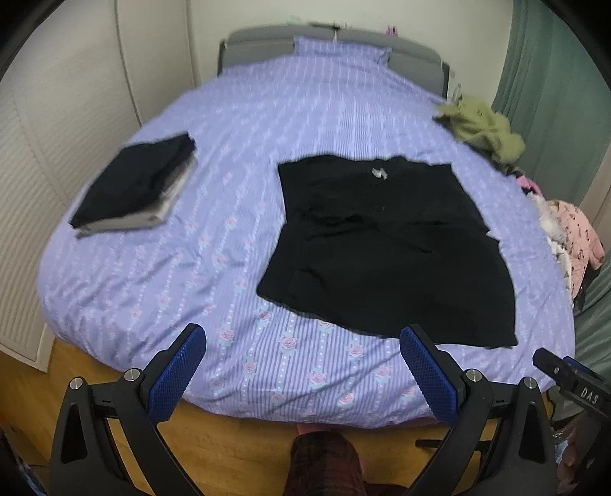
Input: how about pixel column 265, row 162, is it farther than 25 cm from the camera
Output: Yes
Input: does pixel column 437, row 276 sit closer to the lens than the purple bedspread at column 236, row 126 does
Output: Yes
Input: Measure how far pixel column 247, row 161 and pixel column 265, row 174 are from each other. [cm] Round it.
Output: 8 cm
